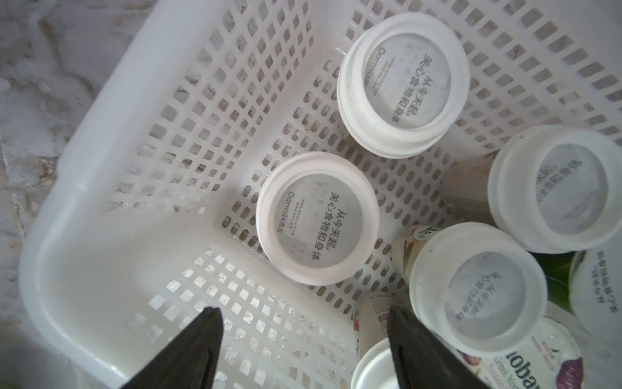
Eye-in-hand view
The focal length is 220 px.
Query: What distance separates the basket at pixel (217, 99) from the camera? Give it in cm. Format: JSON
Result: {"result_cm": 12.8}
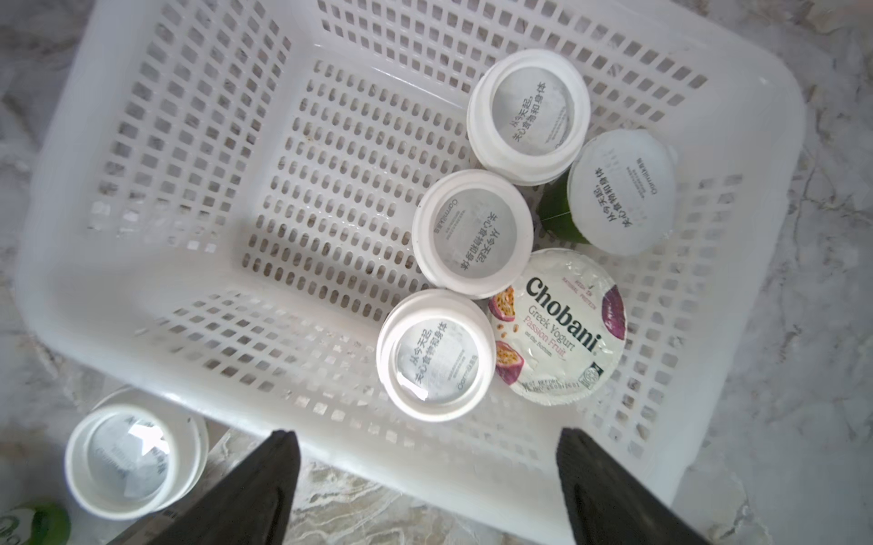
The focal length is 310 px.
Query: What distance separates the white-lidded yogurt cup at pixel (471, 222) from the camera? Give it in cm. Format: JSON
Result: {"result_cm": 18.2}
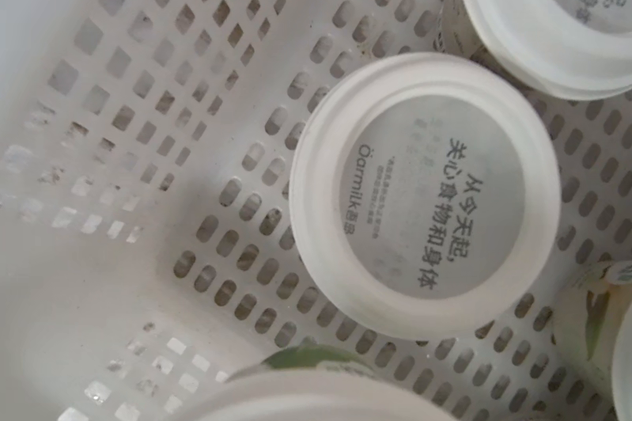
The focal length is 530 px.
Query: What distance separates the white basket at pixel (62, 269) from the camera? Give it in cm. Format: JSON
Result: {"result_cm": 15.5}
